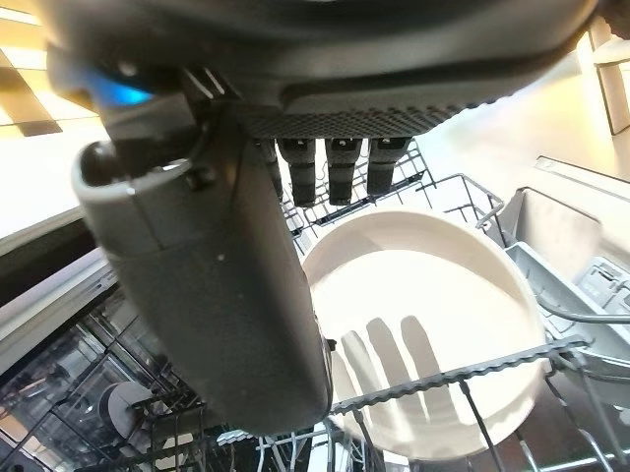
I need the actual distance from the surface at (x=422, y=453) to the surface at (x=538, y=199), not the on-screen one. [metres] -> 0.386m.
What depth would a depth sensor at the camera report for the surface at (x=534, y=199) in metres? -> 0.440m.
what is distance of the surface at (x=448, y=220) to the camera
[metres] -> 0.234m.
